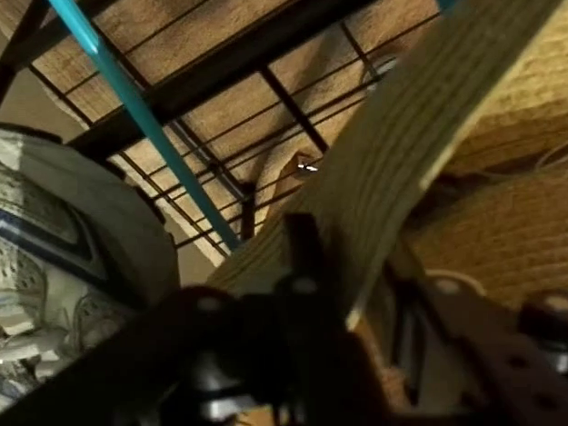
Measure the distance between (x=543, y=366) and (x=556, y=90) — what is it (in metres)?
0.105

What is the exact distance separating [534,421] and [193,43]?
21.14 inches

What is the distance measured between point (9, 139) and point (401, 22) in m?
0.416

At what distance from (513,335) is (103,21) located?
0.528 m

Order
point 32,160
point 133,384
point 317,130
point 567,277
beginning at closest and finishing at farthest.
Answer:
point 133,384 < point 567,277 < point 32,160 < point 317,130

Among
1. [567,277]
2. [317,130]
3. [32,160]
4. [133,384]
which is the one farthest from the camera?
[317,130]

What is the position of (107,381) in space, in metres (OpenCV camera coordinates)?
(-0.028, 0.027, 0.104)

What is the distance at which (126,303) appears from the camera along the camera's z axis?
265mm

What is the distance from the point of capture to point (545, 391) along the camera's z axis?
9.7 cm

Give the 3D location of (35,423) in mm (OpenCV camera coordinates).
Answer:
(-34, 29, 89)

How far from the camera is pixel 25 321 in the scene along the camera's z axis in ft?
0.827

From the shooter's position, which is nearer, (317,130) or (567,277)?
(567,277)

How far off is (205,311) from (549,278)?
92 mm

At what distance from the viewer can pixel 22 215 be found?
235 mm

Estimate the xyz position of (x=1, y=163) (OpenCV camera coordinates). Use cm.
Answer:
(-10.4, -1.8, 23.5)

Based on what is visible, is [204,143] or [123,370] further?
[204,143]

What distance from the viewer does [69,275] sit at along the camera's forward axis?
247 mm

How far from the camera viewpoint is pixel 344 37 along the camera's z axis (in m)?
0.587

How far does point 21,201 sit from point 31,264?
0.024m

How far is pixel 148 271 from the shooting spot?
27.6cm

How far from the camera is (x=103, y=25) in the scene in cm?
56.9

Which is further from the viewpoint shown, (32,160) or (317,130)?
(317,130)

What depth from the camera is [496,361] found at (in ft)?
0.342
